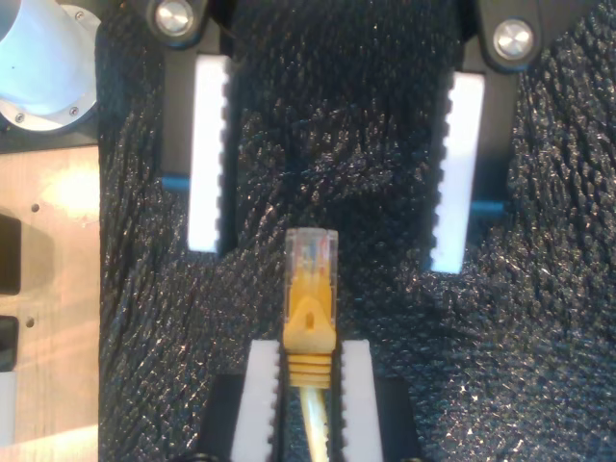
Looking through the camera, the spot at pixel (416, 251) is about 16 inches away.
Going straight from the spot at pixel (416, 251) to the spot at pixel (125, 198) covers 9 inches.
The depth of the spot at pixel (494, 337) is 15 inches.
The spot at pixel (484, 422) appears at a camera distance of 15 inches.
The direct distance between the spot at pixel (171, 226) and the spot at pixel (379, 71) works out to 7 inches.
